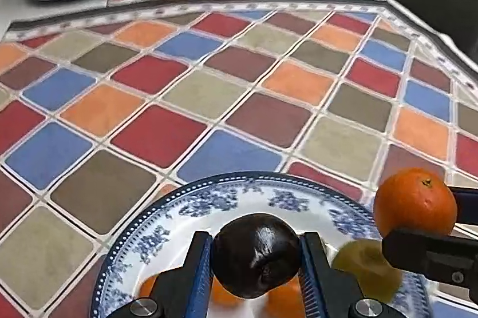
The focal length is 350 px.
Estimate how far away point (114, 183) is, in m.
0.267
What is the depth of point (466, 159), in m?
0.335
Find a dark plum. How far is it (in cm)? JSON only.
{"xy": [254, 250], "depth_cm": 10.5}
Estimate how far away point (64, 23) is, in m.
0.460
